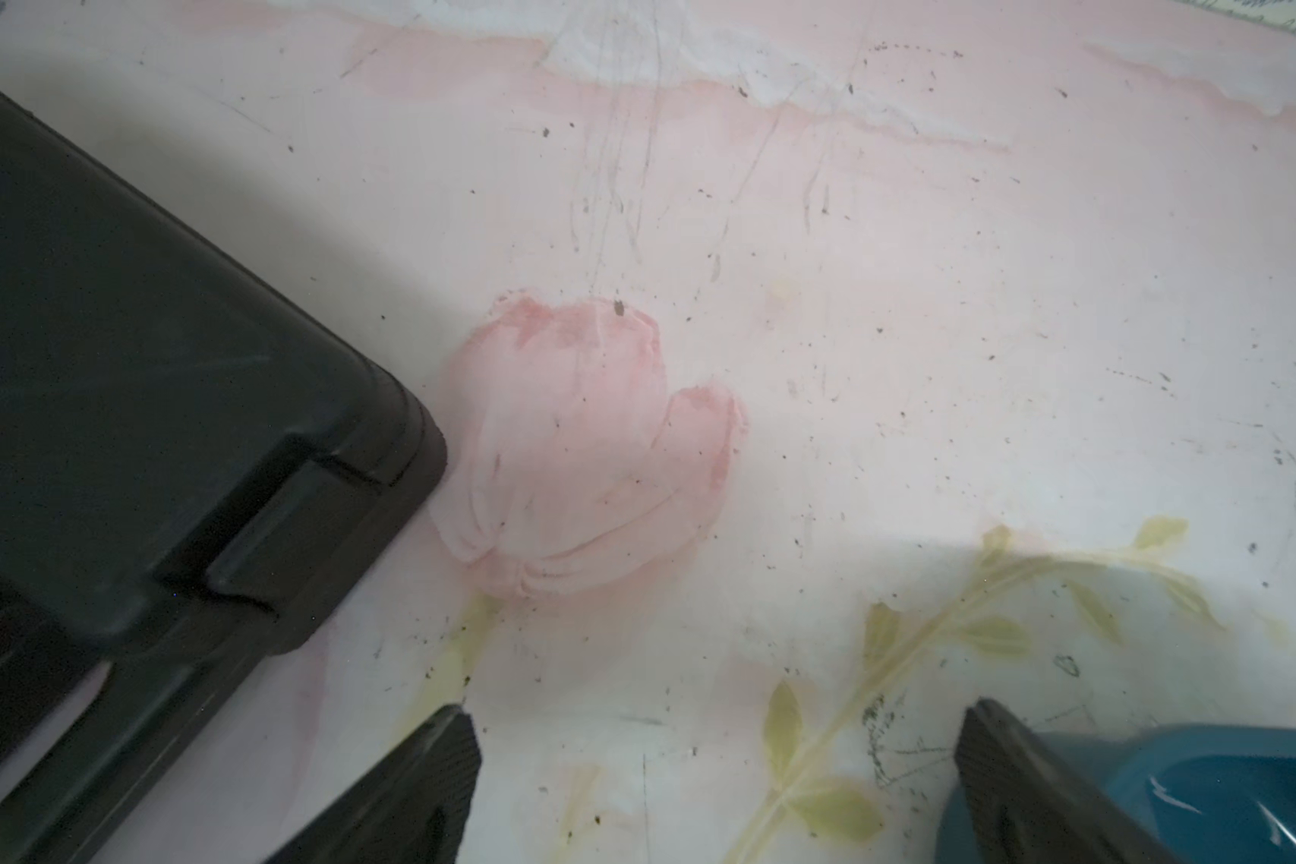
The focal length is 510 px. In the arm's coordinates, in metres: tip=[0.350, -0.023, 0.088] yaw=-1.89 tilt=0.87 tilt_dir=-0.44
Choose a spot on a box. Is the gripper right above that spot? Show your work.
Box: at (1278, 798)
Where the gripper would land: (687, 707)
Gap right in the image ≈ 0.202 m
Gap up in the image ≈ -0.028 m
Image right, in the arm's axes = (cos(yaw), sin(yaw)) = (cos(-1.89), sin(-1.89)) = (-0.314, -0.949)
Image up, in the arm's axes = (-sin(yaw), cos(yaw)) = (0.949, -0.314)
Move = gap right × image right + gap up × image up = 0.202 × (-0.314, -0.949) + (-0.028) × (0.949, -0.314) = (-0.090, -0.183) m
New position = tip + move = (0.350, -0.023) + (-0.090, -0.183) = (0.260, -0.206) m
Length of the move = √((-0.090)² + (-0.183)²) = 0.204 m
Lined up (within 0.02 m)? 0.204 ≥ 0.02, so no
